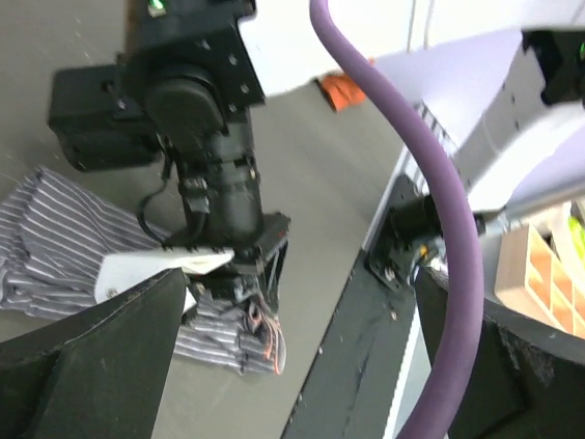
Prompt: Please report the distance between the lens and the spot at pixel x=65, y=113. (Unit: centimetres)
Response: About 24.1 cm

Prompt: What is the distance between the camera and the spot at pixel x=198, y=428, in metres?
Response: About 0.320 m

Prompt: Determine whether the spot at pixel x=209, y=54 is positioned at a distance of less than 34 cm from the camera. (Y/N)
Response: Y

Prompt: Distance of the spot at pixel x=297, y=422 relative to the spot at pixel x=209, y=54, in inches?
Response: About 12.9 in

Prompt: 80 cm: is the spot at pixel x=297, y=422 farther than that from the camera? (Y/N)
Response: N

